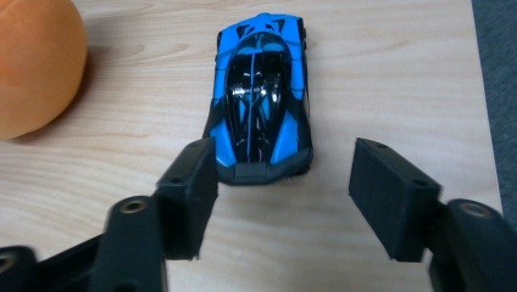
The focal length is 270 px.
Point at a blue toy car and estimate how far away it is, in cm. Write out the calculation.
Location: (257, 123)
Endpoints: (211, 102), (308, 96)
Size in the image = √((308 − 211)² + (102 − 96)²) = 97 px
Physical size ≈ 5.8 cm
Depth = focal length × physical size / size in the image = 270 × 5.8 / 97 = 16.1 cm
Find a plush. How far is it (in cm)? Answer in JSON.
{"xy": [44, 50], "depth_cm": 20.0}
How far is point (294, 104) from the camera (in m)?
0.15
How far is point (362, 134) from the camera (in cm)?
16.8
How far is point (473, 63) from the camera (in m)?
0.17
